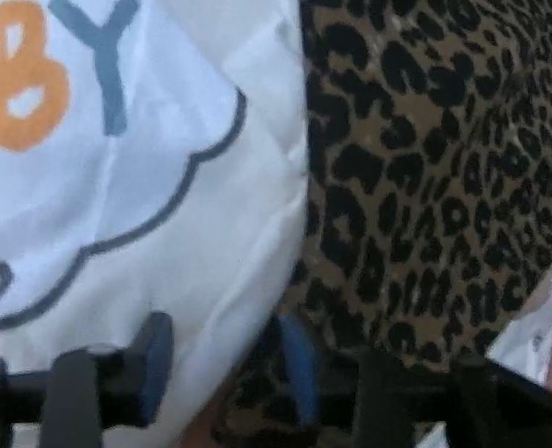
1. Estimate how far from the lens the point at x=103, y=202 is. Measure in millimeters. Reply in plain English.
From the viewpoint of this photo, the point at x=103, y=202 is 155 millimeters away.
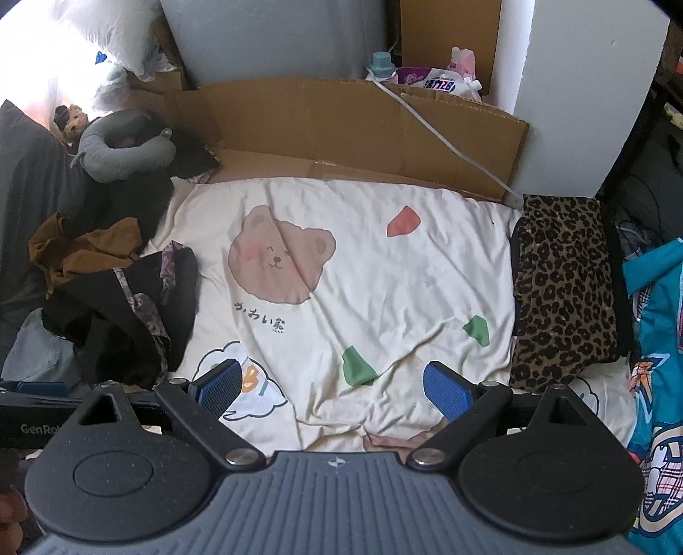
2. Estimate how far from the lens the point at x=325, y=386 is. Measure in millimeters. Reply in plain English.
From the viewpoint of this photo, the point at x=325, y=386 is 458 millimeters away.
